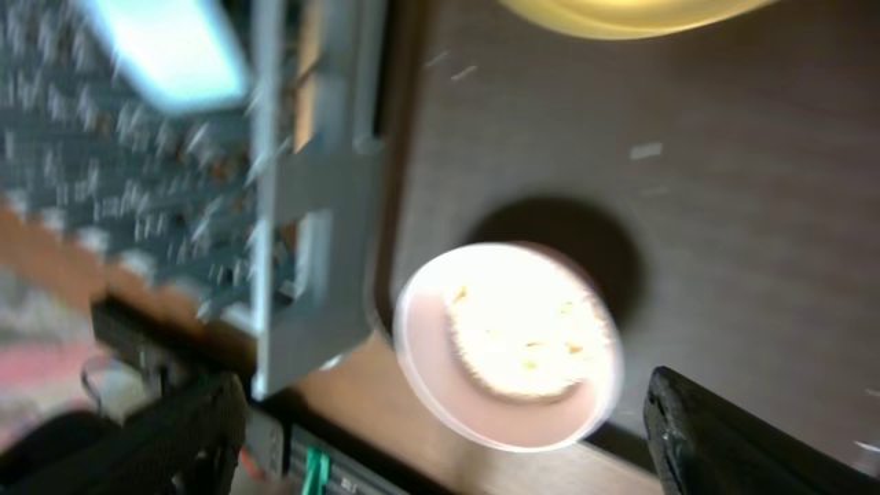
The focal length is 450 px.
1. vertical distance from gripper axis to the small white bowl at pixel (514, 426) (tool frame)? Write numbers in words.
down: one hundred thirty-three millimetres
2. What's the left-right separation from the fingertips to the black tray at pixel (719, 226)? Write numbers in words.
right: one hundred thirty-six millimetres
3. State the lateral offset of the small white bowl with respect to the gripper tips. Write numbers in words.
right: forty-five millimetres
